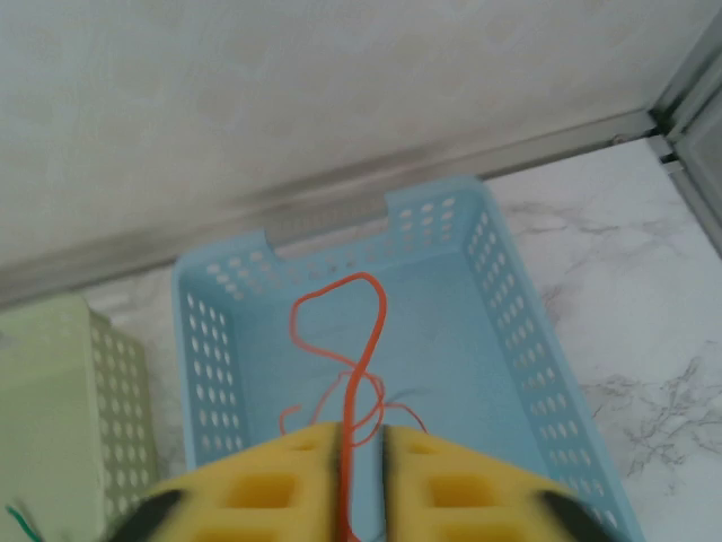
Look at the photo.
left or right: which way does the blue basket @ x=469, y=350 go to reach the green basket @ x=76, y=434?
Answer:
left
In the wrist camera image, which vertical direction is the blue basket @ x=469, y=350 from the green basket @ x=76, y=434? Reply with down or up.
Answer:
up
